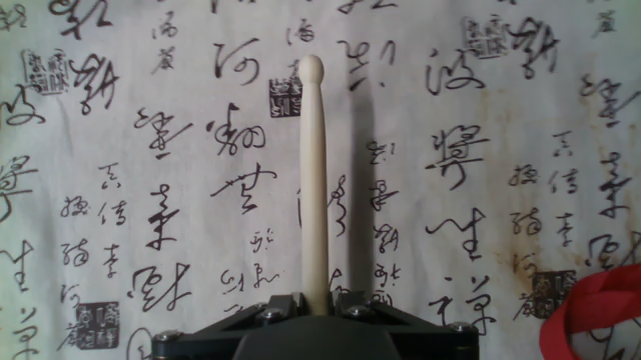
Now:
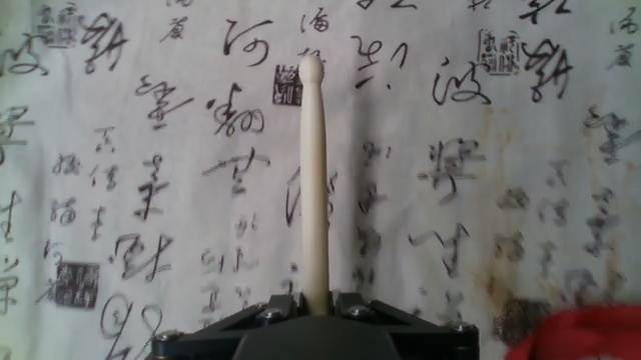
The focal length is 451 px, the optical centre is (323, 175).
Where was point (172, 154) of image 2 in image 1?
[179, 181]
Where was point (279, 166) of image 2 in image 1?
[287, 177]
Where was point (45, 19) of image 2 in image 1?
[36, 68]
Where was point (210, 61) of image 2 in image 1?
[203, 85]
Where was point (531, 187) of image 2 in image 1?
[539, 161]
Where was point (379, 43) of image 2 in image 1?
[366, 44]
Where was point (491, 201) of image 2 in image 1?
[501, 181]
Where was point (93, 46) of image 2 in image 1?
[86, 87]
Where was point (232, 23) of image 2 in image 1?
[220, 46]
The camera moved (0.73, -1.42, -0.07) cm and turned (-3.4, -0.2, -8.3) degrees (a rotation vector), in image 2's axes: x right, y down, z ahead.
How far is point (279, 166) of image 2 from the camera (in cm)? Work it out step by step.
Same point in image 1: (287, 177)
Lens distortion: small
Corrected for the turn = (287, 177) rotated by (3.4, 0.2, 8.3) degrees = (291, 145)
Shift in y = 145 − 166 = -21 px
Pixels from centre = 145 − 175 = -30 px
Depth = (focal length × move down − pixels from centre × move ahead) ÷ shift = (451 × (-1.42) − (-30) × (-0.07)) ÷ (-21) = (-640.42 − 2.1) ÷ (-21) = -642.52 ÷ (-21) = 30.6 cm
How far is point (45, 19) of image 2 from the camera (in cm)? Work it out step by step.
Same point in image 1: (36, 68)
Lens distortion: small
Corrected for the turn = (36, 68) rotated by (3.4, 0.2, 8.3) degrees = (54, -2)
Shift in y = -2 − 19 = -21 px
Pixels from centre = -2 − 175 = -177 px
Depth = (focal length × move down − pixels from centre × move ahead) ÷ shift = (451 × (-1.42) − (-177) × (-0.07)) ÷ (-21) = (-640.42 − 12.39) ÷ (-21) = -652.81 ÷ (-21) = 31.1 cm
